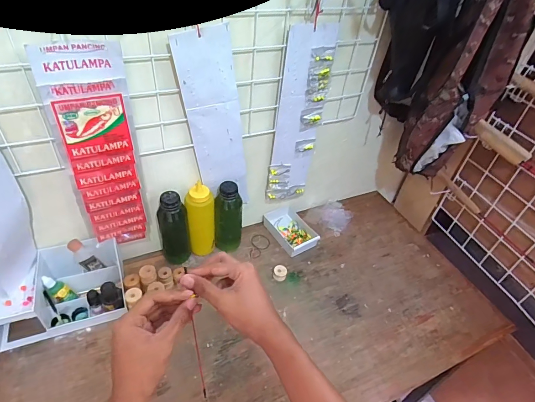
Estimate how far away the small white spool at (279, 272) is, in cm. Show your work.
Endpoints: (280, 264), (280, 281)
Physical size ≈ 4.0 cm
Size in the image = 281 − 264 = 17 px
Focal length ≈ 340 px
Depth = focal length × physical size ÷ size in the image = 340 × 4.0 ÷ 17 = 80.0 cm
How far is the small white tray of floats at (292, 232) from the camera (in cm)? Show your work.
Endpoints: (273, 210), (307, 250)
Physical size ≈ 13.9 cm
Size in the image = √((307 − 273)² + (250 − 210)²) = 52 px
Depth = focal length × physical size ÷ size in the image = 340 × 13.9 ÷ 52 = 90.9 cm
